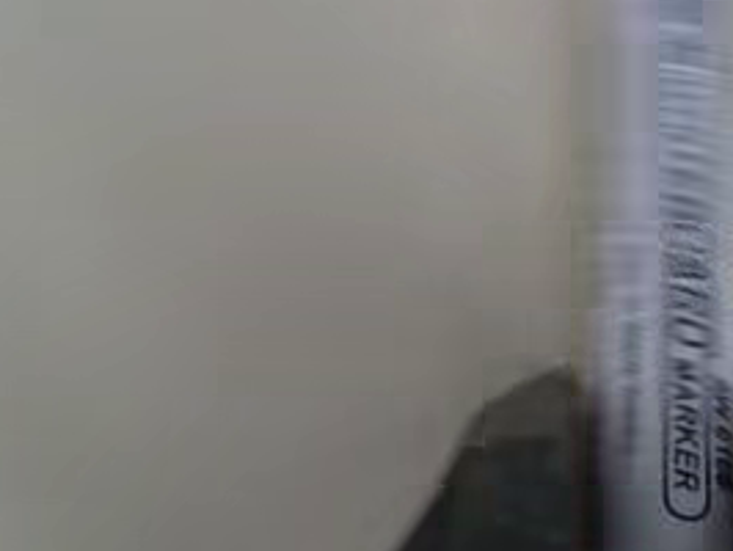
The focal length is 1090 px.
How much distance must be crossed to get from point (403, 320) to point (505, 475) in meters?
0.030

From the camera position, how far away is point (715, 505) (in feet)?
0.283

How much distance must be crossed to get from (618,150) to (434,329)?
0.026m

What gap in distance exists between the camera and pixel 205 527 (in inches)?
3.83

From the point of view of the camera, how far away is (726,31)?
0.123 m

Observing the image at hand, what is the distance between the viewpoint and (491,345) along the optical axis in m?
0.103

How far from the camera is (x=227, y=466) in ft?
0.328

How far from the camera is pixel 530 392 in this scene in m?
0.090

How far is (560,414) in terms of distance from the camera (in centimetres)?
8.6

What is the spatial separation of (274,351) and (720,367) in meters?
0.042

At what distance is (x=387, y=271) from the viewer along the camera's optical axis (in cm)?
10.9

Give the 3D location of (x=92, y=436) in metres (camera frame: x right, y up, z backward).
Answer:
(-0.024, -0.015, -0.104)

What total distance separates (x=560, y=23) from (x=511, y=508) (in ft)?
0.228

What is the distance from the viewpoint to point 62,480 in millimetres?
102

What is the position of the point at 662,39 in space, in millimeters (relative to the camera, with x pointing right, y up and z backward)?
(30, 24, -111)

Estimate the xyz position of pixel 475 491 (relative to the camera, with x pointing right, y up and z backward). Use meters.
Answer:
(0.008, -0.015, -0.076)
